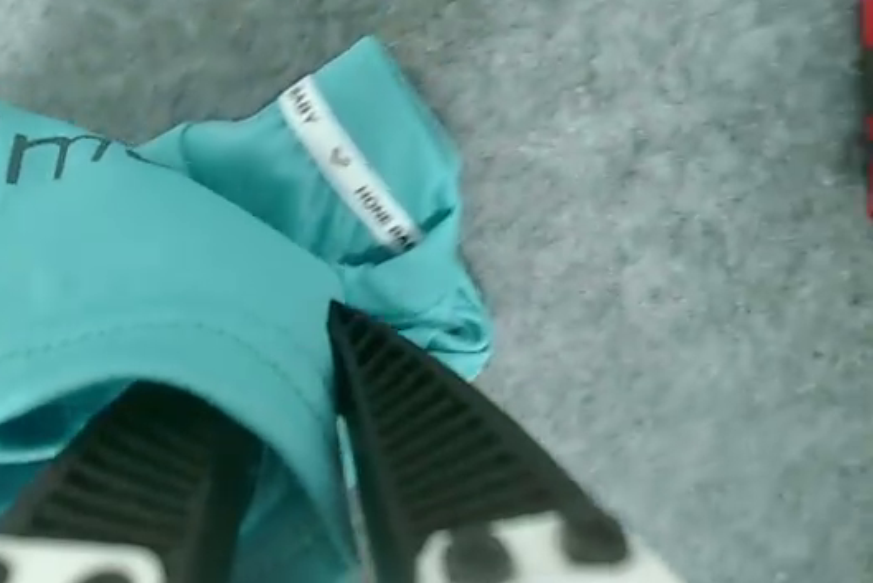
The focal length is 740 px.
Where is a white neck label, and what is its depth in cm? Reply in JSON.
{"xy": [320, 132], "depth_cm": 19.1}
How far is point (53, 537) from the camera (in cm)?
8.0
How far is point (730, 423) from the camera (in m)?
0.227
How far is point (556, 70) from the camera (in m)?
0.217
